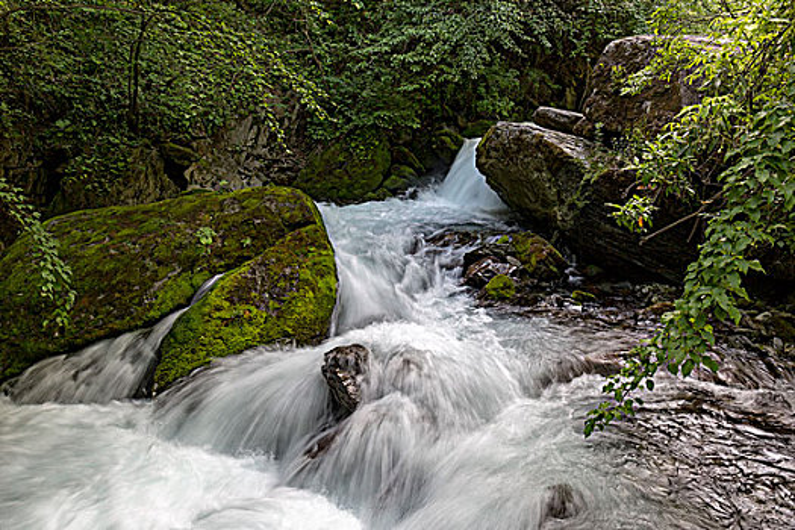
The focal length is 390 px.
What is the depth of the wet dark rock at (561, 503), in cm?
222.1
